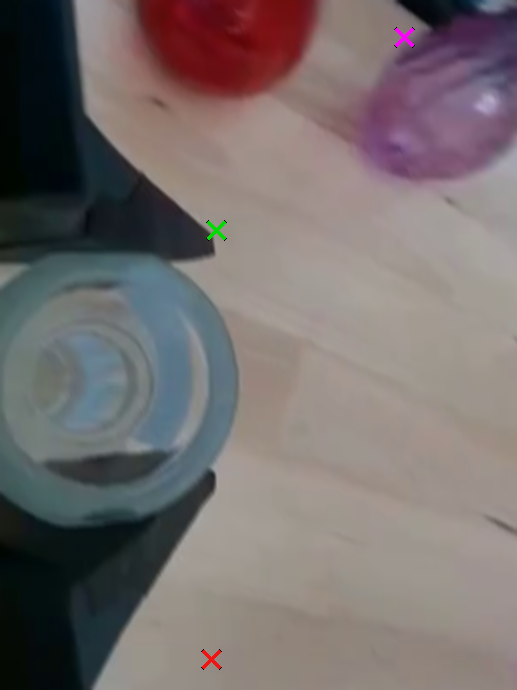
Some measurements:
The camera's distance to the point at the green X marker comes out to 21.7 centimeters.
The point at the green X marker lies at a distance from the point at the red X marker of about 15.2 centimeters.
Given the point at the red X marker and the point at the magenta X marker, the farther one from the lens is the point at the magenta X marker.
